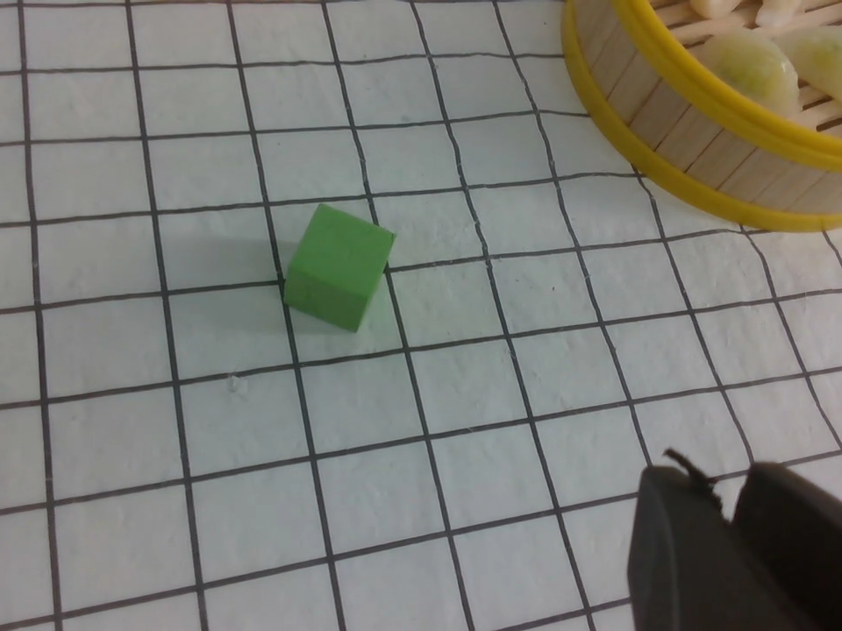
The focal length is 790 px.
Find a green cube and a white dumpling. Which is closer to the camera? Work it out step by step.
Green cube: pixel (338, 261), depth ≈ 31.4 cm
White dumpling: pixel (826, 51), depth ≈ 41.7 cm
Comparison: 31.4 < 41.7
Answer: green cube
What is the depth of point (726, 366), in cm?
38.4
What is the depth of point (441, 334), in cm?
35.6
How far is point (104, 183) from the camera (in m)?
0.348
